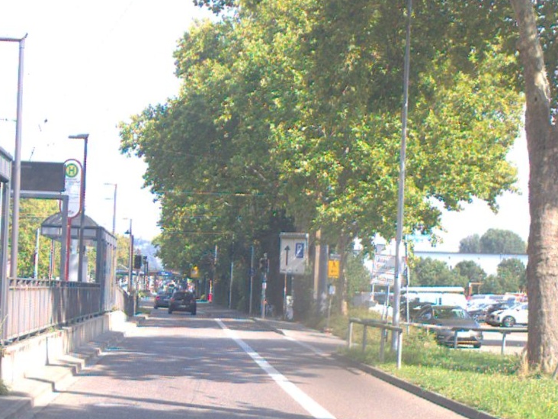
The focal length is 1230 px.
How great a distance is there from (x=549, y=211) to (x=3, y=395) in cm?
1162

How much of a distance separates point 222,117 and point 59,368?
37.7 metres

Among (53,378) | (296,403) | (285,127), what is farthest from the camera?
(285,127)

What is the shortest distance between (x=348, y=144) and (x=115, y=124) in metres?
19.3

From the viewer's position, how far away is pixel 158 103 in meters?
68.6

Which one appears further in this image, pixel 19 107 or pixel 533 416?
pixel 19 107

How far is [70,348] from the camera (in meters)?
25.4

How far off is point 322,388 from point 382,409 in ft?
10.8

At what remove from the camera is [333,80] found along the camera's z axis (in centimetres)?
2747

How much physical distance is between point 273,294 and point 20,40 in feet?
183

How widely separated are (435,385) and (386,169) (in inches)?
1283

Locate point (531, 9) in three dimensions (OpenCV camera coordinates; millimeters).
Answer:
(4740, -3567, 23848)

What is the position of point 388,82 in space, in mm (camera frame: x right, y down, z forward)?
(2580, -2861, 29805)

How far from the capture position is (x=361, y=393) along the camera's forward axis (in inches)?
702

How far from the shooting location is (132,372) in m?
21.1

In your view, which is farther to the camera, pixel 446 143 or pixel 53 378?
pixel 446 143

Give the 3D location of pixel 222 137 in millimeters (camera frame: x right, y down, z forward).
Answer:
(-2796, -3355, 61059)

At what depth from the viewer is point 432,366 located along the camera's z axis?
22.2 m

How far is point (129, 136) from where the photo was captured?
65593 mm

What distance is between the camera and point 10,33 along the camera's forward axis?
19.3 m

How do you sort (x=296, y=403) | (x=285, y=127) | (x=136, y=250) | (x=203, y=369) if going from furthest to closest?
(x=136, y=250), (x=285, y=127), (x=203, y=369), (x=296, y=403)

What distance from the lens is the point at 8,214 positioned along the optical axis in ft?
56.2

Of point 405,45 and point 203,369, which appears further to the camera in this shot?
point 405,45
